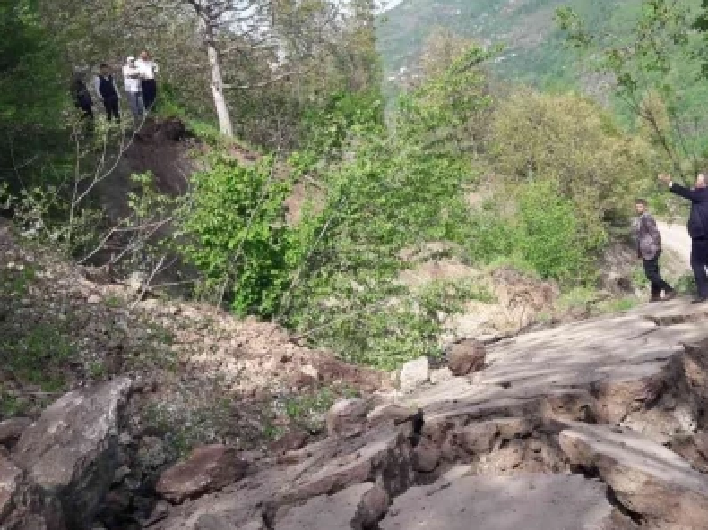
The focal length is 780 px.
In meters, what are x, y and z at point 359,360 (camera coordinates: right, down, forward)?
(0.07, 1.08, 8.94)

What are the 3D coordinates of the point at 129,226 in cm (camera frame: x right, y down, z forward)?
(-253, -45, 912)

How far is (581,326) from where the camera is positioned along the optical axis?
9105mm

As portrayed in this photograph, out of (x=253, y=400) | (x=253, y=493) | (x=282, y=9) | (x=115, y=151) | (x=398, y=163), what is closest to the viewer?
(x=253, y=493)

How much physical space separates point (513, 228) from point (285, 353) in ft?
58.9

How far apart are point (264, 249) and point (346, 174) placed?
1.35m

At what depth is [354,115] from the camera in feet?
32.0

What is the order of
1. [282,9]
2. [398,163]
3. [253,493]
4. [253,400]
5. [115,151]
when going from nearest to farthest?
[253,493] < [253,400] < [398,163] < [115,151] < [282,9]

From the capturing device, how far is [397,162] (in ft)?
29.3

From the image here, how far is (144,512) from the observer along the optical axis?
198 inches

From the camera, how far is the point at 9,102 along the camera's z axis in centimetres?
1041

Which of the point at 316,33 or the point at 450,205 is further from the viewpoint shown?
the point at 316,33

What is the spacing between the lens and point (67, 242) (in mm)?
8282

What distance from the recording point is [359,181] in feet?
29.0

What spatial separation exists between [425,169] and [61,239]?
4.25 metres

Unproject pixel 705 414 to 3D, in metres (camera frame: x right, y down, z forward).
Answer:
(2.79, 1.19, 6.04)

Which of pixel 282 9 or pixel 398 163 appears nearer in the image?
pixel 398 163

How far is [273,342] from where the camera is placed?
8.51 meters

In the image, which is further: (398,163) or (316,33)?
(316,33)

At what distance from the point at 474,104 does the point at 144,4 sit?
13.0m

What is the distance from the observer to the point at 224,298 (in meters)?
9.79

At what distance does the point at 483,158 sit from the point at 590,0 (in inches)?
1003

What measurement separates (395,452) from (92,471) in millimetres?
1732
